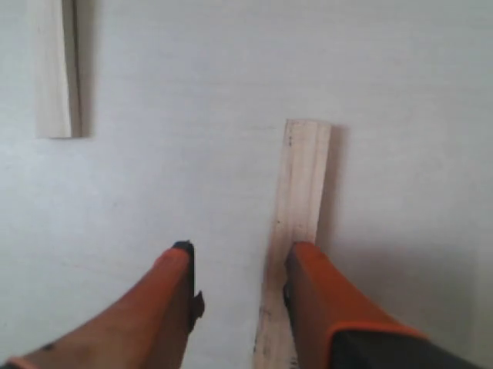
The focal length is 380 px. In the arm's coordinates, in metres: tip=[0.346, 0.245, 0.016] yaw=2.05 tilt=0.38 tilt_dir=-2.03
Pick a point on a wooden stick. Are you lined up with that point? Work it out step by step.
Wooden stick: pixel (51, 15)
Spot straight below the gripper: (259, 246)
Offset right in the image ≈ -0.092 m
Offset up in the image ≈ 0.093 m
Image right, in the arm's axes = (cos(yaw), sin(yaw)) = (cos(2.05), sin(2.05)) = (-0.461, 0.887)
Image up, in the arm's axes = (-sin(yaw), cos(yaw)) = (-0.887, -0.461)
Move = offset right × image right + offset up × image up = -0.092 × (-0.461, 0.887) + 0.093 × (-0.887, -0.461) = (-0.040, -0.124) m
New position = tip + move = (0.346, 0.245) + (-0.040, -0.124) = (0.306, 0.121) m
Distance to move = √((-0.040)² + (-0.124)²) = 0.130 m
Lined up (within 0.02 m)? 0.130 ≥ 0.02, so no
